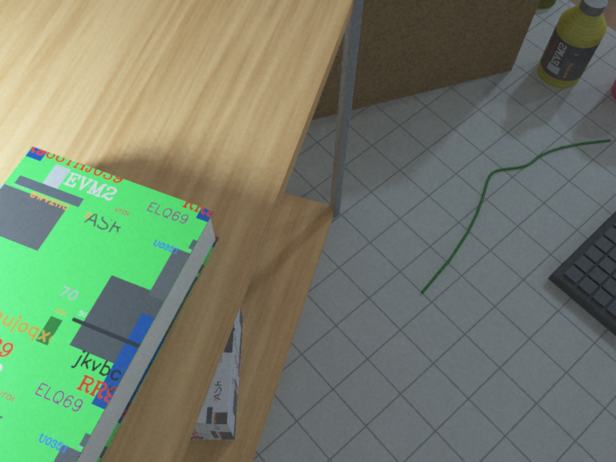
> What depth would a depth sensor at the camera report for the surface at (211, 110) in millimeters? Leave out the unit.
425
> Tell me how far into the scene the bottle at (573, 44) sits, measured from the camera. Report lengths in millimeters. Leave out the unit.
807
> Would you say the surface at (126, 287) sits under 700 millimeters away from the camera? Write 1 for yes and 0 for no.
1
> How far does the camera sit from the surface at (225, 406) in millimeters? Leave out the unit.
572
> The surface at (363, 455) — depth in millimeters? Leave out the unit.
637
> From the camera, how far is the surface at (169, 43) in millimeters? Leave out the unit.
454
> What's the camera's distance to the surface at (418, 194) in millimeters? Leave out the unit.
787
> What's the distance from my viewpoint to the surface at (531, 18) in millimeters? Leave out the unit.
806
